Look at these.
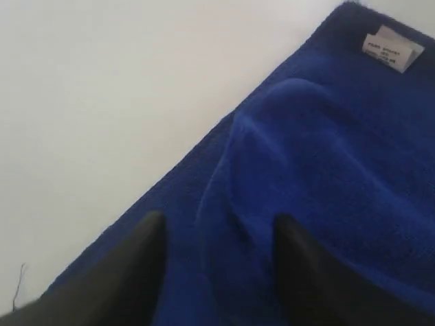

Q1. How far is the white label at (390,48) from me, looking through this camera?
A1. 0.186 m or so.

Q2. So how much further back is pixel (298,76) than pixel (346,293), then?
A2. Approximately 0.131 m.

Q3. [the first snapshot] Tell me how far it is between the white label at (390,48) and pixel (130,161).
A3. Roughly 0.168 m.

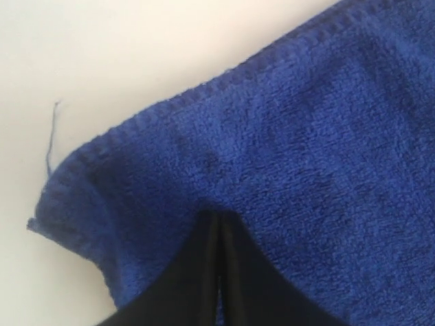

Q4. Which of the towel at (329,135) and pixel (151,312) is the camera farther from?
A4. the towel at (329,135)

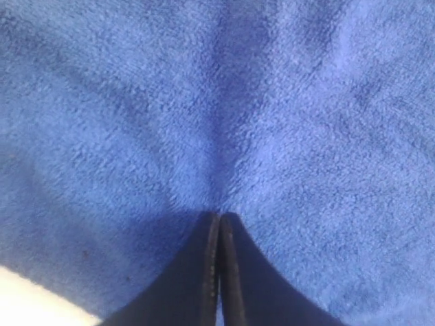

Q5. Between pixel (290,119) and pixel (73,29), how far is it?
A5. Roughly 0.074 m.

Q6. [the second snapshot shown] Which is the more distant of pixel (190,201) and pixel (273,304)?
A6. That would be pixel (190,201).

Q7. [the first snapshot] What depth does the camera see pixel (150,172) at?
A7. Approximately 0.215 m.

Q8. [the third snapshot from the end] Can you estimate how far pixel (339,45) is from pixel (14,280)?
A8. Around 0.245 m.

